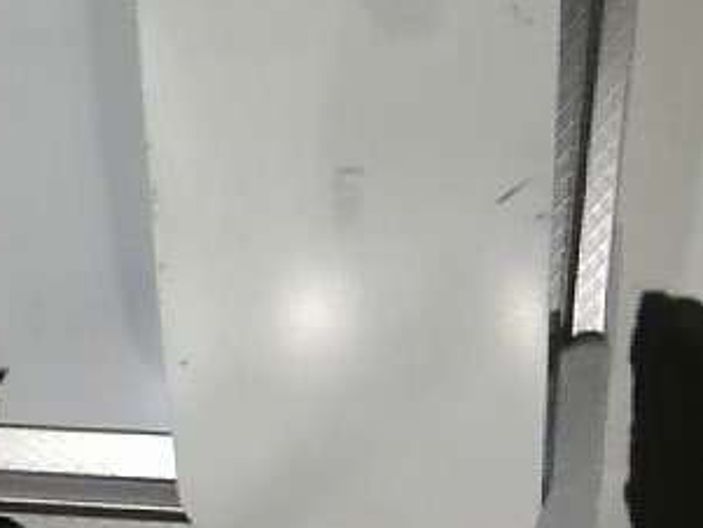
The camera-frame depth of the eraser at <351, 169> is 174 millimetres.
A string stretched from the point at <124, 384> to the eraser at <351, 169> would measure 82 millimetres.
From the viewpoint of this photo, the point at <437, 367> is 188 millimetres away.
